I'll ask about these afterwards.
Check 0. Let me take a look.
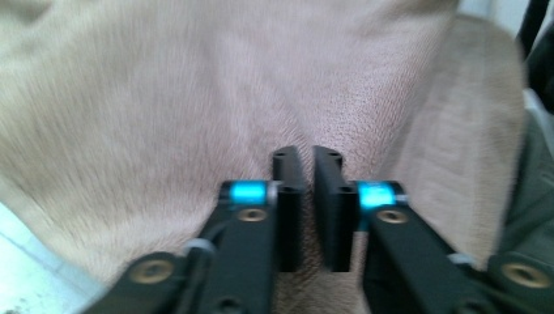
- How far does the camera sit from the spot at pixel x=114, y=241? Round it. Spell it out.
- Eleven centimetres
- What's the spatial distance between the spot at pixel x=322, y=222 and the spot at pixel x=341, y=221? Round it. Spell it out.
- One centimetre
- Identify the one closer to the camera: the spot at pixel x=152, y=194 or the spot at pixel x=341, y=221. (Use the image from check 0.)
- The spot at pixel x=341, y=221
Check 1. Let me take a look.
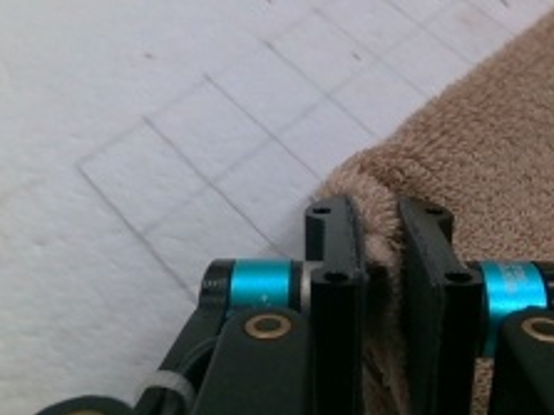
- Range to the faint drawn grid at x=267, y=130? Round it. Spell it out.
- Thirteen centimetres
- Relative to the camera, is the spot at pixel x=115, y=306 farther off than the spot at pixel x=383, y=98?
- No
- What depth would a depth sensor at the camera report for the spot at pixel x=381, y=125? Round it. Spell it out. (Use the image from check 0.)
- Fourteen centimetres
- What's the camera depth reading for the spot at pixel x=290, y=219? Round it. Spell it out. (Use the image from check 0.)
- Eight centimetres
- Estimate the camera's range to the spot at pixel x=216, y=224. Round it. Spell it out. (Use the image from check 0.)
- Seven centimetres
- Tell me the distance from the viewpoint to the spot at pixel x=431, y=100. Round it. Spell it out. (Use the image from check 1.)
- Fourteen centimetres
